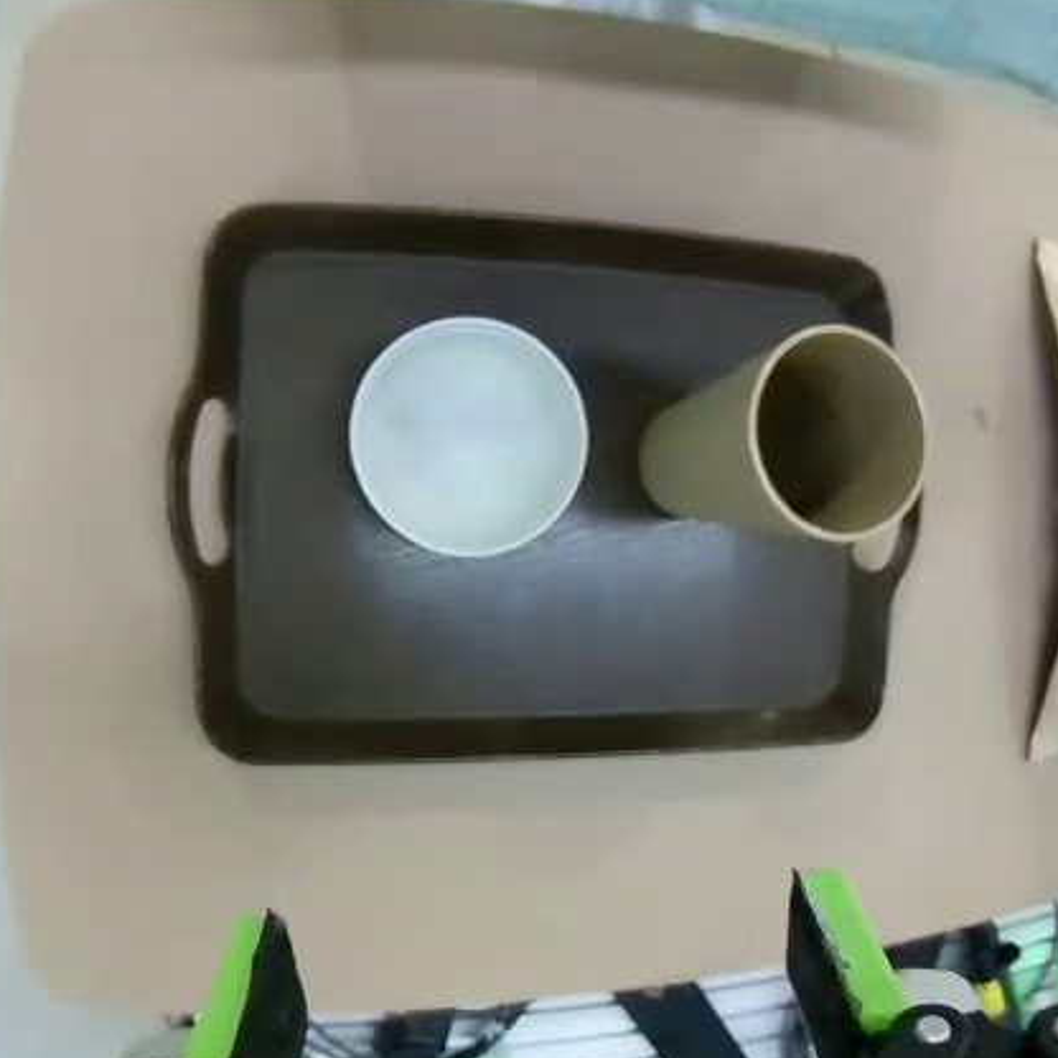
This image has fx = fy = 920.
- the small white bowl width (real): 12.7 centimeters
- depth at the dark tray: 54.0 centimeters
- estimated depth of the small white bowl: 48.4 centimeters
